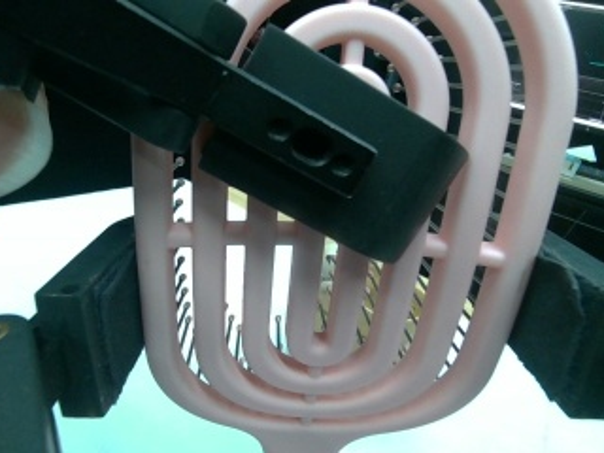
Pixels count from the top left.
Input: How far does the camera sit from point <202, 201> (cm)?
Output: 6.7 cm
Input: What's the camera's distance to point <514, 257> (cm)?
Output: 7.2 cm
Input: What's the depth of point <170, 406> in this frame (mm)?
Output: 247 mm
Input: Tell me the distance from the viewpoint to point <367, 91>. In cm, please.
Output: 6.1 cm
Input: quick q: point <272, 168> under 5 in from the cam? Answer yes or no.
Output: Yes
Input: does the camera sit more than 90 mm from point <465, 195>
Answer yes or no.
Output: No
